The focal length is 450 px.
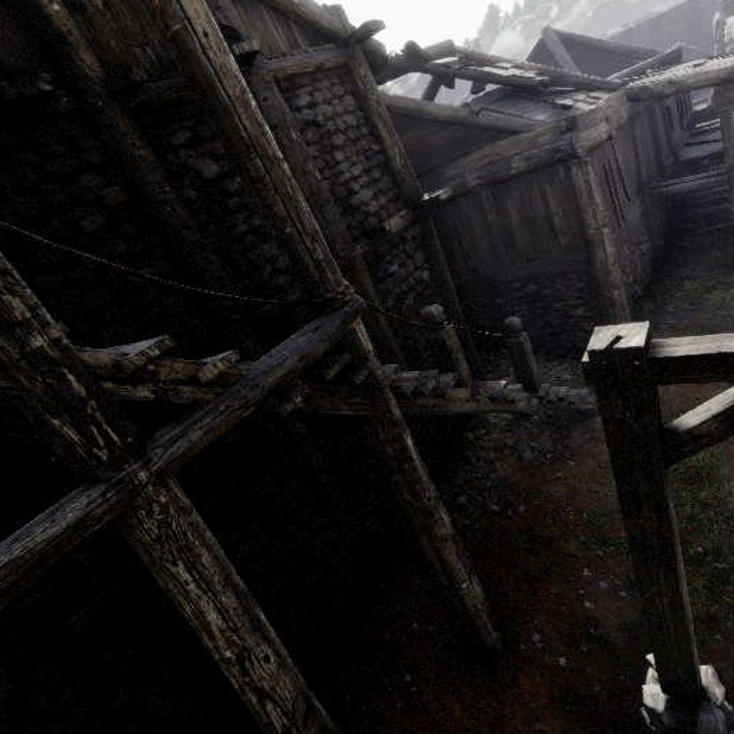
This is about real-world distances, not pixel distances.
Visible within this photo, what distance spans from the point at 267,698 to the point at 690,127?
25.1 meters

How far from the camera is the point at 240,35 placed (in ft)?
19.9

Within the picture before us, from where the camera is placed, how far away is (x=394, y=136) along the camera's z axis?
328 inches

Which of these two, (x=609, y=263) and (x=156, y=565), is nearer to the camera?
(x=156, y=565)

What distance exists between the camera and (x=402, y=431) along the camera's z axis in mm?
4700

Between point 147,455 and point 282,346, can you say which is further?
point 282,346

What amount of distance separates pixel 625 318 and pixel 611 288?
0.83 m

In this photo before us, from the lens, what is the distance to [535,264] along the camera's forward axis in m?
11.1

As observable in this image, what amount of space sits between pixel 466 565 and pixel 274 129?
645cm

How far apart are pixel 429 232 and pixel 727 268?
972 centimetres

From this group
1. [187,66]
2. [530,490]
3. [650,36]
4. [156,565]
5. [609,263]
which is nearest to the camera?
[156,565]

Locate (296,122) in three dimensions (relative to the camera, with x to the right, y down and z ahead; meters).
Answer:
(-1.09, -3.75, 6.88)

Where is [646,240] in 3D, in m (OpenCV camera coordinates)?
(8.15, -3.69, 13.43)

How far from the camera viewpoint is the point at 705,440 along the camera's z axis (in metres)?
2.65

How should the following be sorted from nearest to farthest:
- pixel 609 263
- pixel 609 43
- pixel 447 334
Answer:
pixel 447 334 → pixel 609 263 → pixel 609 43

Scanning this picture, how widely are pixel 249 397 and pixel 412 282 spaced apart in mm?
5902

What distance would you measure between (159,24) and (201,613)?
4246 millimetres

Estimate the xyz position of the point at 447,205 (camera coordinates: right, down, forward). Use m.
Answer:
(2.08, -4.23, 11.88)

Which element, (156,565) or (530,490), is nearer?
(156,565)

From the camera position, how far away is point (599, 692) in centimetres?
526

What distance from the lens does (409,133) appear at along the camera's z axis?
11535 millimetres

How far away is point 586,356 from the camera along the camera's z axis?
9.06 ft

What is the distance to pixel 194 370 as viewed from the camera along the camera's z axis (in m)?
3.13
